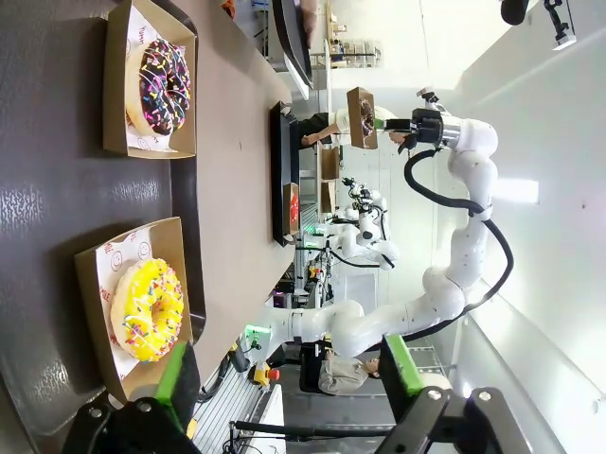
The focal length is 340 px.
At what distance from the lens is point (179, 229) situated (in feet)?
1.106

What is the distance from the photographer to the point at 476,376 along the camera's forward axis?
10.448ft

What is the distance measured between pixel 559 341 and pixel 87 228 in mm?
2685

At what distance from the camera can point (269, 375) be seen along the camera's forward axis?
1.187 metres

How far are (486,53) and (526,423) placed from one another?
356.9 cm

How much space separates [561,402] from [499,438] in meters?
2.608

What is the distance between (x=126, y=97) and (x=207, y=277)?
0.306 m

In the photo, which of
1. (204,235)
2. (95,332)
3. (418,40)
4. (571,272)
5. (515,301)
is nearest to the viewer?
(95,332)

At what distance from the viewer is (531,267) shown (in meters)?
2.366

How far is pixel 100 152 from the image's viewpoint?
256mm

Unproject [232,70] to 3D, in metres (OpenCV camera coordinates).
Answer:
(-0.123, -0.312, 0.597)

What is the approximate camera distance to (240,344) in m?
0.958

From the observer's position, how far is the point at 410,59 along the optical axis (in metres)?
3.988

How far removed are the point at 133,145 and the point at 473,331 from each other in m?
4.005

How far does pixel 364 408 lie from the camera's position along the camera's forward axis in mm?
3663

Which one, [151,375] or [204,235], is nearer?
[151,375]

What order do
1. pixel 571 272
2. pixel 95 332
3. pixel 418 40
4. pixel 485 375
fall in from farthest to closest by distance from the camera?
pixel 418 40
pixel 485 375
pixel 571 272
pixel 95 332

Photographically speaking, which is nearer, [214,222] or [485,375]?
[214,222]

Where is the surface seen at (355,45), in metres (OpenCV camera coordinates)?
(0.788, -2.535, 4.111)

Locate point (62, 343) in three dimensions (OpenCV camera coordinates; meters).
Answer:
(-0.175, 0.082, 0.206)

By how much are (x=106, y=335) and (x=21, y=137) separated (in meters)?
0.157

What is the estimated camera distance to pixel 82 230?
0.238m
